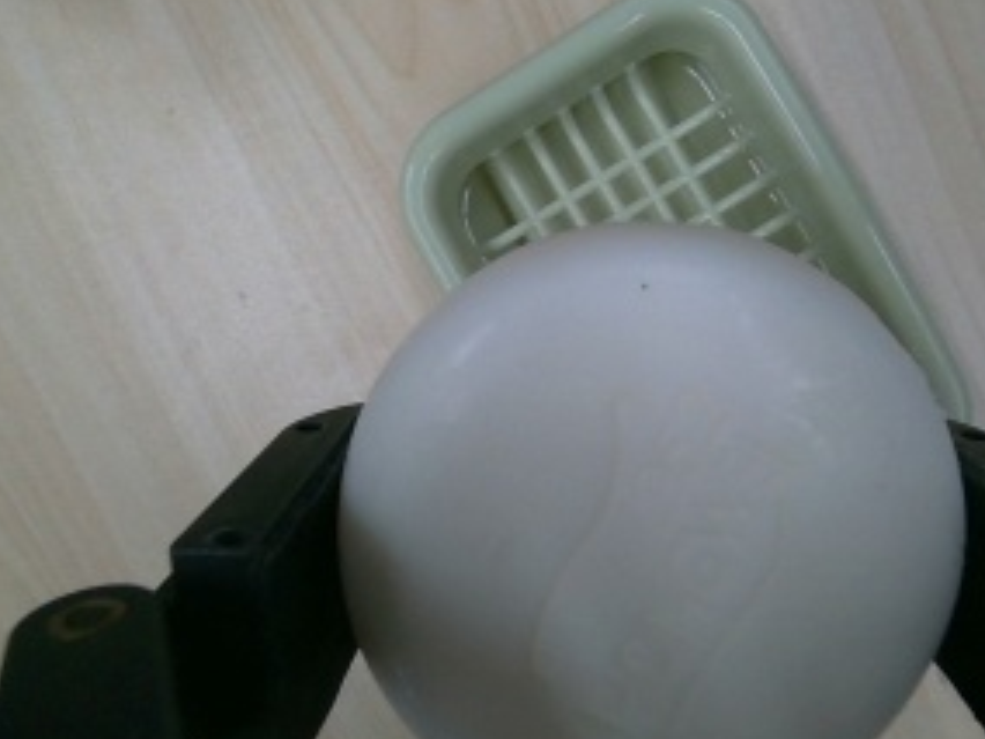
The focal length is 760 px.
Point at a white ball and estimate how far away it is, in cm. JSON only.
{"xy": [653, 494], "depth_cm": 6.8}
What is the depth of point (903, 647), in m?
0.071
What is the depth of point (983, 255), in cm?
18.3
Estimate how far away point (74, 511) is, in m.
0.207
